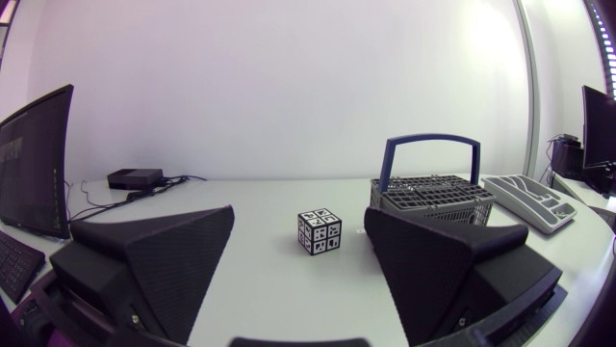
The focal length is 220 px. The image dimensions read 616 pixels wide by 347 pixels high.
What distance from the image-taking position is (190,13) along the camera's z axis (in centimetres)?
66.2

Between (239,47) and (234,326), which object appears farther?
(239,47)

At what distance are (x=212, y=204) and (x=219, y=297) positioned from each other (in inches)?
14.05

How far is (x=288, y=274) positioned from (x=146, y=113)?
2.763 feet

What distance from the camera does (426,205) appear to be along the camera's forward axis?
11.10 inches

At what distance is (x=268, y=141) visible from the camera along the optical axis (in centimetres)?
78.3

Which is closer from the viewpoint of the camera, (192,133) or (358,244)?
(358,244)

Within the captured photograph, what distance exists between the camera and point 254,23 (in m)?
0.687

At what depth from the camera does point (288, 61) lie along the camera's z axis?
2.374 feet

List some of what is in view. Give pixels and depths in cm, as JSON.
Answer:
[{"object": "basket", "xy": [430, 197], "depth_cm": 30.8}]

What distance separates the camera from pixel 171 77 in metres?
0.719

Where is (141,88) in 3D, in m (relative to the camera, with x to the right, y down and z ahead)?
(-0.673, -0.295, 0.719)

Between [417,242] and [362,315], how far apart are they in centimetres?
24.1

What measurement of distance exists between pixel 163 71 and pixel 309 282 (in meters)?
0.885

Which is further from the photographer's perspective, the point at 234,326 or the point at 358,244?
the point at 358,244

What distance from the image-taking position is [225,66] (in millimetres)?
720

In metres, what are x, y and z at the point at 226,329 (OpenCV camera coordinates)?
(-0.090, 0.213, 0.198)

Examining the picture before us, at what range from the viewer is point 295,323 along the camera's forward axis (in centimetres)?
21.7
